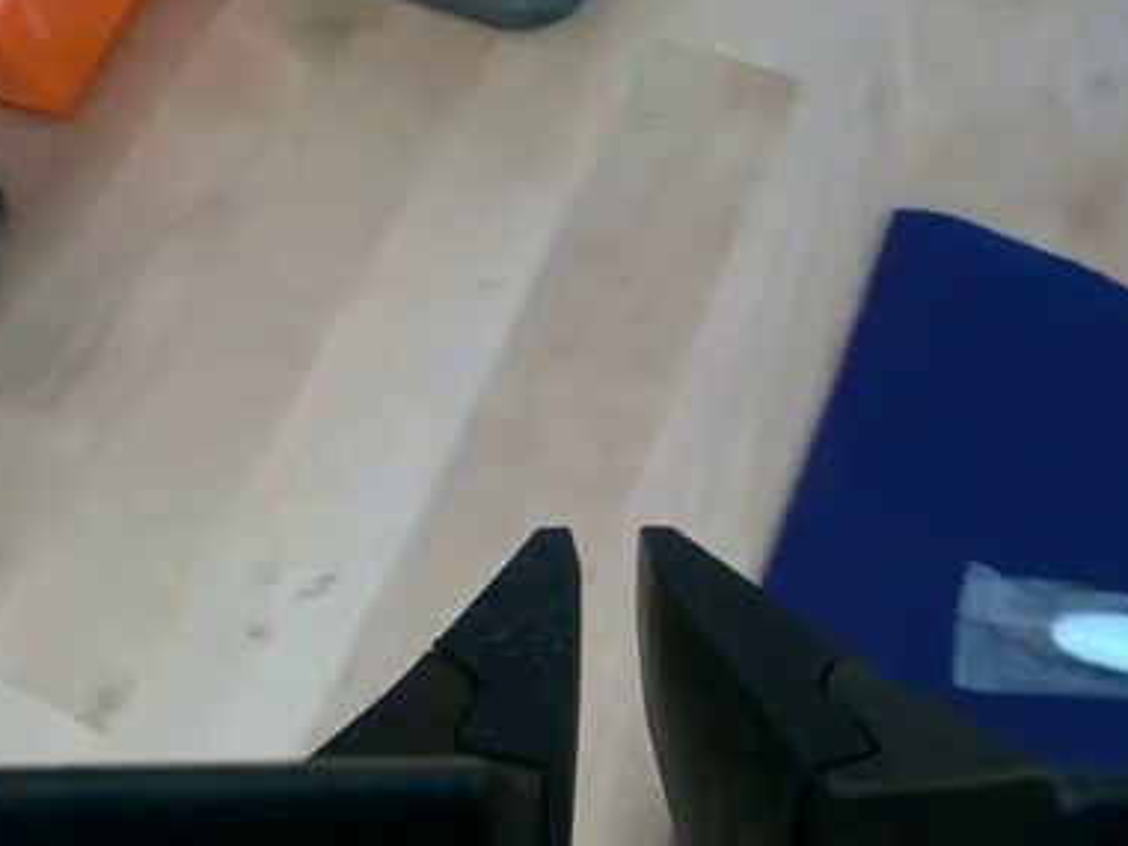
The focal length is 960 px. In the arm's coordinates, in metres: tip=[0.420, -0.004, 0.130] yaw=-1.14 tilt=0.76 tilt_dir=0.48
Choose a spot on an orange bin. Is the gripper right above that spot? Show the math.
Orange bin: pixel (31, 43)
Where the gripper would land: (578, 689)
Offset right in the image ≈ -0.151 m
Offset up in the image ≈ 0.174 m
Image right, in the arm's axes = (cos(yaw), sin(yaw)) = (cos(-1.14), sin(-1.14)) = (0.418, -0.909)
Image up, in the arm's axes = (-sin(yaw), cos(yaw)) = (0.909, 0.418)
Move = offset right · image right + offset up · image up = -0.151 · (0.418, -0.909) + 0.174 · (0.909, 0.418) = (0.095, 0.210) m
Goal = tip + move = (0.420, -0.004) + (0.095, 0.210) = (0.515, 0.206) m
Length of the move = √(0.095² + 0.210²) = 0.230 m
Lined up (within 0.02 m)? 0.230 ≥ 0.02, so no
